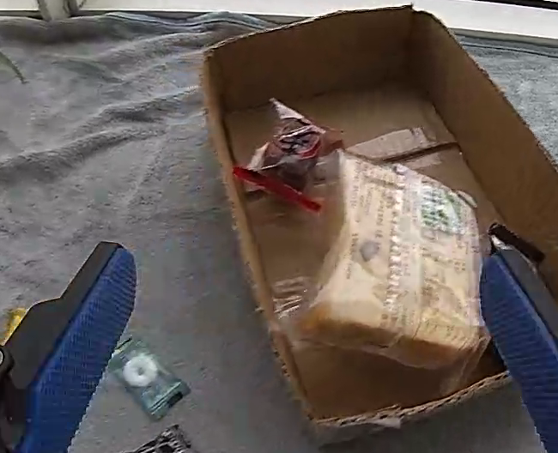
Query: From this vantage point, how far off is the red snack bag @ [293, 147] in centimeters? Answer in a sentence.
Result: Seen from the camera, the red snack bag @ [293, 147] lies at a depth of 31 centimeters.
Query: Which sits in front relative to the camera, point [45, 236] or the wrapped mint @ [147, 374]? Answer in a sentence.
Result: Of point [45, 236] and the wrapped mint @ [147, 374], the shallower in depth is the wrapped mint @ [147, 374].
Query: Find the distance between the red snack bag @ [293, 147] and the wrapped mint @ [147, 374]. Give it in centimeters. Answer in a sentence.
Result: A string stretched from the red snack bag @ [293, 147] to the wrapped mint @ [147, 374] would measure 16 centimeters.
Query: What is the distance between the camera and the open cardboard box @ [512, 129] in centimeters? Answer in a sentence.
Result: The open cardboard box @ [512, 129] sits 29 centimeters from the camera.
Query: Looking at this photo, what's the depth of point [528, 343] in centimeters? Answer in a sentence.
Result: The depth of point [528, 343] is 9 centimeters.
